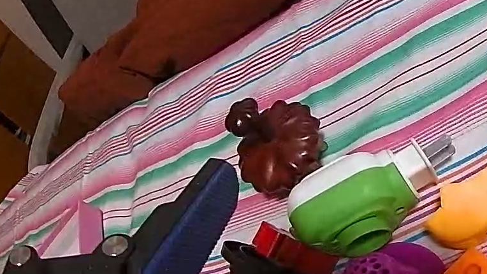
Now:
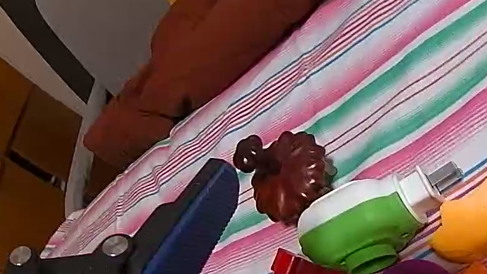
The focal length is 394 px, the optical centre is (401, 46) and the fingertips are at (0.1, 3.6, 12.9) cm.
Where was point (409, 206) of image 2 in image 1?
[408, 179]
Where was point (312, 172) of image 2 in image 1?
[305, 144]
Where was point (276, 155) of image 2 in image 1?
[269, 122]
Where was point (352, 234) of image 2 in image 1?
[346, 207]
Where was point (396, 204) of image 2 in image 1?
[395, 177]
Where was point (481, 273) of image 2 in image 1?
[478, 259]
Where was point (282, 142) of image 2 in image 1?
[275, 111]
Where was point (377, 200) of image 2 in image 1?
[375, 172]
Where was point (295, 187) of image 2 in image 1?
[286, 158]
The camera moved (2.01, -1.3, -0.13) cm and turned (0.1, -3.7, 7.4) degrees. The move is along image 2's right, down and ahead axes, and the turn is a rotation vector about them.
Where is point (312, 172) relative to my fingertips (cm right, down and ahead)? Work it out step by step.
Match in image 1: (305, 144)
Lens distortion: small
Without the rotation = (305, 144) rotated by (-0.1, 3.7, -7.4) degrees = (345, 153)
Shift in x = 345 - 312 = 33 px
Pixels from centre = 345 - 401 = -56 px
Depth = (focal length * move right - pixels from centre * move ahead) / shift = (394 * 2.01 - (-56) * (-0.13)) / 33 = (791.94 - 7.28) / 33 = 784.66 / 33 = 23.8 cm
Right of the camera: about -5.7 cm
Down from the camera: about 8.0 cm
Offset = (right, down, depth) - fingertips = (-5.7, 8.0, 23.8) - (0.1, 3.6, 12.9) = (-5.8, 4.4, 10.9) cm
Is that point where the fingertips would close? no
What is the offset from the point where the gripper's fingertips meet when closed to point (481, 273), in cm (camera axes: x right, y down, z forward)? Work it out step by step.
Match in image 1: (478, 259)
Lens distortion: noticeable, but triangulation still works here
Without the rotation = (478, 259) rotated by (-0.1, 3.7, -7.4) degrees = (532, 250)
Shift in x = 532 - 481 = 51 px
Pixels from centre = 532 - 401 = 131 px
Depth = (focal length * move right - pixels from centre * move ahead) / shift = (394 * 2.01 - 131 * (-0.13)) / 51 = (791.94 - (-17.03)) / 51 = 808.97 / 51 = 15.9 cm
Right of the camera: about 3.7 cm
Down from the camera: about 10.6 cm
Offset = (right, down, depth) - fingertips = (3.7, 10.6, 15.9) - (0.1, 3.6, 12.9) = (3.6, 7.0, 3.0) cm
Is that point where the fingertips would close? no
